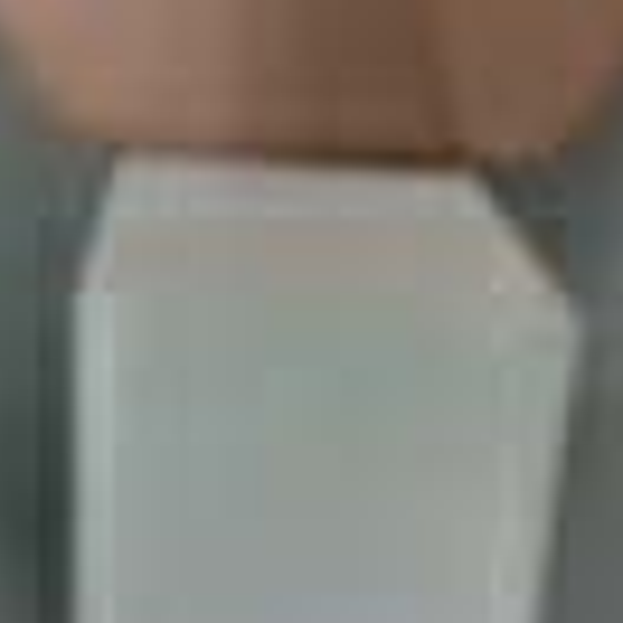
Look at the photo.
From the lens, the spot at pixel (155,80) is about 7.6 centimetres away.
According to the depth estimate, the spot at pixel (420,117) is 7.8 centimetres from the camera.
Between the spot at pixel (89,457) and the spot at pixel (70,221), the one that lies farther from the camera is the spot at pixel (70,221).
